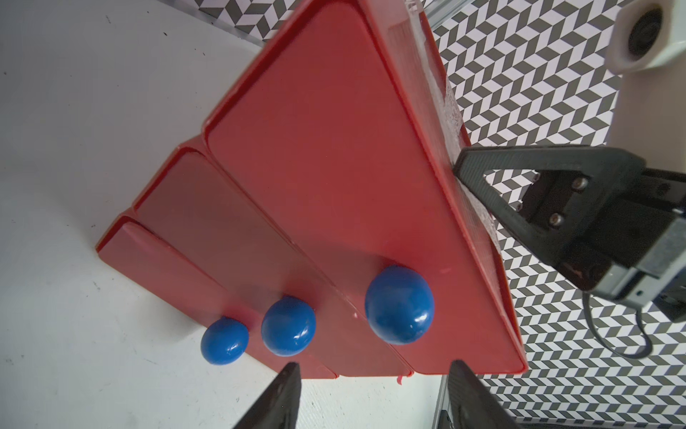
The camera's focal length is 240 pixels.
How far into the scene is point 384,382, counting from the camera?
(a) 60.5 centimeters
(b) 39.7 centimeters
(b) 39.7 centimeters

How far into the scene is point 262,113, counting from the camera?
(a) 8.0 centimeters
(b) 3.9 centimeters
(a) 8.0 centimeters

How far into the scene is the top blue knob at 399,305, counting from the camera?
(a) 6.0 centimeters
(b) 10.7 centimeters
(b) 10.7 centimeters

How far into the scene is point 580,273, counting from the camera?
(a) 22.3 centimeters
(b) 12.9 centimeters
(b) 12.9 centimeters

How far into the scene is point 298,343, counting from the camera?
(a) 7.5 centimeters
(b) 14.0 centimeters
(b) 14.0 centimeters

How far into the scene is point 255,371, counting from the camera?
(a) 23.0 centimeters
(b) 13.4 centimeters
(a) 23.0 centimeters

